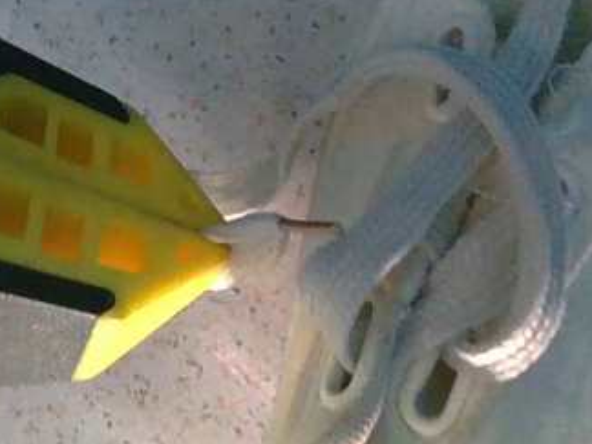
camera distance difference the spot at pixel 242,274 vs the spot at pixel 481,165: 0.03m
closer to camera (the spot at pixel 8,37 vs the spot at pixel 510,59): the spot at pixel 510,59
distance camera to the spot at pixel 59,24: 0.26m
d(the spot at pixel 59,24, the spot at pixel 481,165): 0.19m
